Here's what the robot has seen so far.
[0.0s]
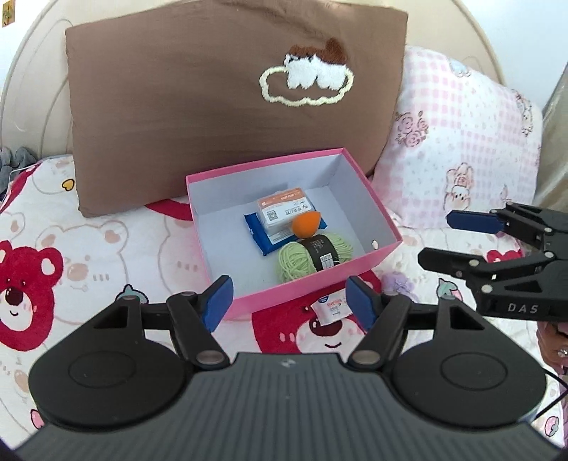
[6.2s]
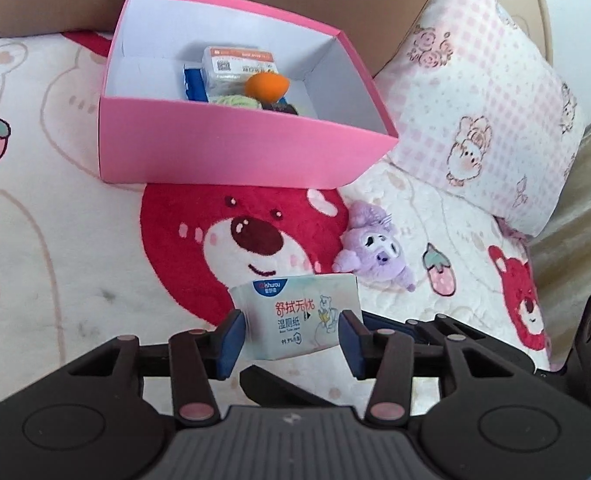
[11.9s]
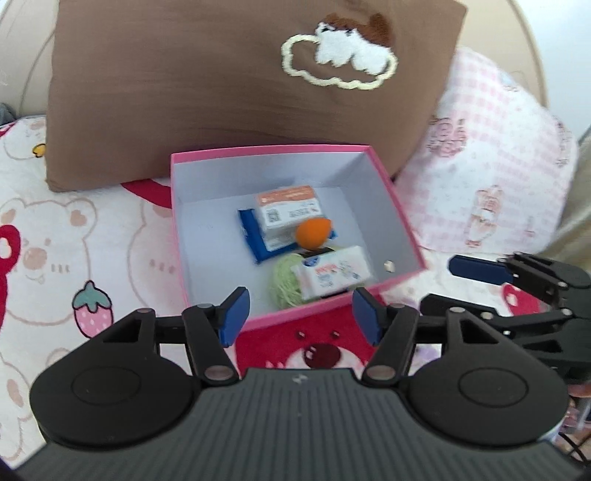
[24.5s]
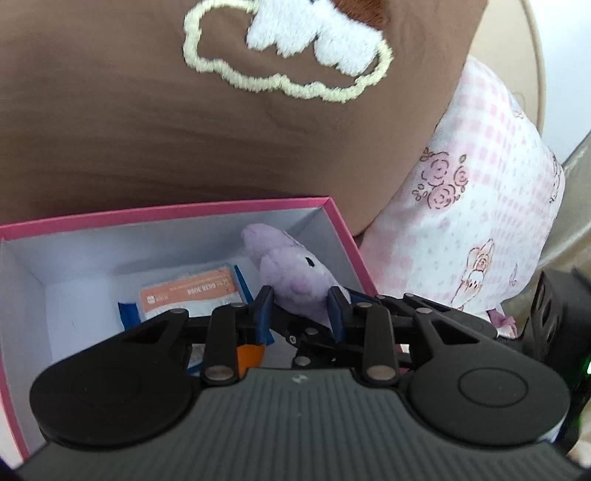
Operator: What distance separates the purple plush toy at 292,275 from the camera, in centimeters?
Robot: 15.3
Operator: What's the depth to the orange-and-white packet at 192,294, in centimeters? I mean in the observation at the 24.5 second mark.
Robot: 19.4
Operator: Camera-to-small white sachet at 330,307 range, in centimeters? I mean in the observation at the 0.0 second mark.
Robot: 39.4
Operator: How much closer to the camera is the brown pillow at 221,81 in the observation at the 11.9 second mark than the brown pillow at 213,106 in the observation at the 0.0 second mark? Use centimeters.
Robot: 8.0
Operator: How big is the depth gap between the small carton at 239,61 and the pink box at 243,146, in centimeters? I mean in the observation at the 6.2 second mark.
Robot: 6.4
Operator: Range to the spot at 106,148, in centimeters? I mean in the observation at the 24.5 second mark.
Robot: 14.1
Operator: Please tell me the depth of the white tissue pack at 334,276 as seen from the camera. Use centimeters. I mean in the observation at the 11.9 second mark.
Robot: 30.0
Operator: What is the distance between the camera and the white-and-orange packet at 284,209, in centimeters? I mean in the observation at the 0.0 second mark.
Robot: 43.7
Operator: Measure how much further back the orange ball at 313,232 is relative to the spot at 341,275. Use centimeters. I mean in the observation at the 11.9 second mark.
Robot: 4.6
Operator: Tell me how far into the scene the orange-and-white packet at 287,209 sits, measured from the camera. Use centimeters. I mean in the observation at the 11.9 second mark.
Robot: 36.5
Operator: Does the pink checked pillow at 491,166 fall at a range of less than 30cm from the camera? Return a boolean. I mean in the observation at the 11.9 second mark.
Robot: false
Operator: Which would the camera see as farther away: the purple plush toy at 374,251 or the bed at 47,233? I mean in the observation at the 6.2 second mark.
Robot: purple plush toy
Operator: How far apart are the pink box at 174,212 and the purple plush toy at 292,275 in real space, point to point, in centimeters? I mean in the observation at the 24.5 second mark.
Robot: 8.5
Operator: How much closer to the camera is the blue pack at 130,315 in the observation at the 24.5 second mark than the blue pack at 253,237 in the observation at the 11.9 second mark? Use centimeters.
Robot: 18.0
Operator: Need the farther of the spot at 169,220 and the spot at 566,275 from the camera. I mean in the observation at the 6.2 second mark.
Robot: spot at 566,275
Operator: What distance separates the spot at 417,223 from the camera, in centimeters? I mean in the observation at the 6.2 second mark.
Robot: 44.7
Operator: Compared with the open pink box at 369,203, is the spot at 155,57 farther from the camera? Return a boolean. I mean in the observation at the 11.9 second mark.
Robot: false
